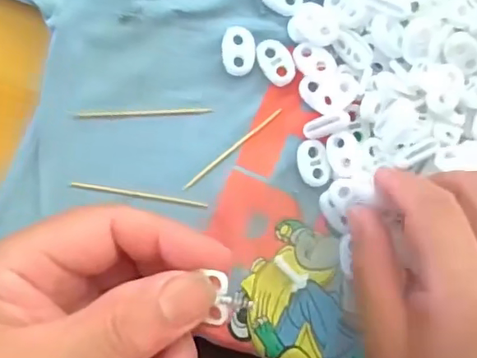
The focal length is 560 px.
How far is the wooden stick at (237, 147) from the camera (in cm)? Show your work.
Endpoints: (183, 189), (282, 109)
Physical size ≈ 6.0 cm
Size in the image = √((282 − 183)² + (189 − 109)²) = 127 px
Depth = focal length × physical size ÷ size in the image = 560 × 6.0 ÷ 127 = 26.5 cm
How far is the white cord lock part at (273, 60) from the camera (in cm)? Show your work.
Endpoints: (276, 40), (276, 86)
Physical size ≈ 2.1 cm
Size in the image = 86 − 40 = 46 px
Depth = focal length × physical size ÷ size in the image = 560 × 2.1 ÷ 46 = 25.6 cm
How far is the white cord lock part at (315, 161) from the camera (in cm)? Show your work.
Endpoints: (305, 139), (319, 187)
Physical size ≈ 2.4 cm
Size in the image = √((319 − 305)² + (187 − 139)²) = 50 px
Depth = focal length × physical size ÷ size in the image = 560 × 2.4 ÷ 50 = 26.9 cm
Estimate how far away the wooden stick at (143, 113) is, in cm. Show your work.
Endpoints: (74, 116), (212, 111)
Physical size ≈ 6.5 cm
Size in the image = √((212 − 74)² + (116 − 111)²) = 138 px
Depth = focal length × physical size ÷ size in the image = 560 × 6.5 ÷ 138 = 26.4 cm
